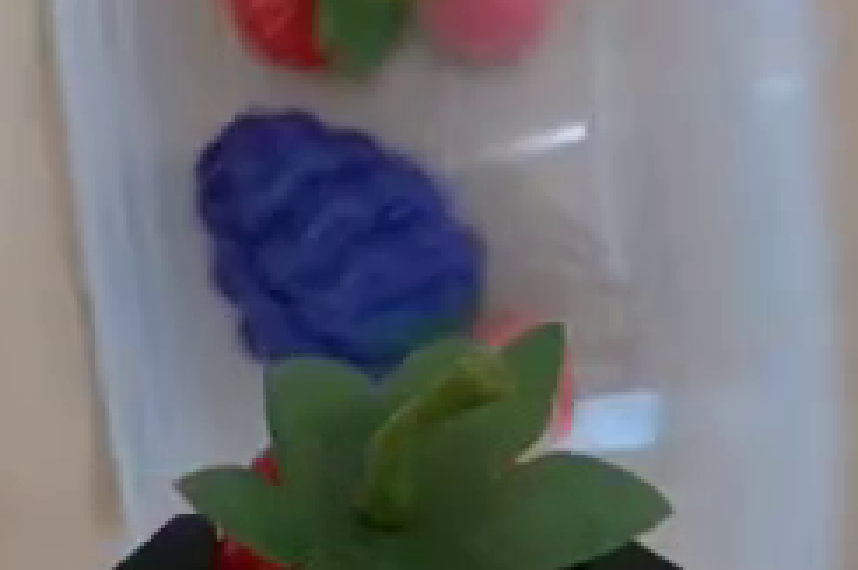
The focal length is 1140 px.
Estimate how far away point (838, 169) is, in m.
0.230
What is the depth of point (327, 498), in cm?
9.8
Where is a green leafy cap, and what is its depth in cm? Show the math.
Pixel: (407, 515)
Edges: (259, 554), (665, 501)
Size in the image = sqrt((665 - 259)^2 + (554 - 501)^2) = 409 px
Actual size ≈ 3.4 cm
Distance from the camera = focal length * actual size / size in the image = 1140 * 3.4 / 409 = 9.5 cm
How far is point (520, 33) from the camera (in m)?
0.215
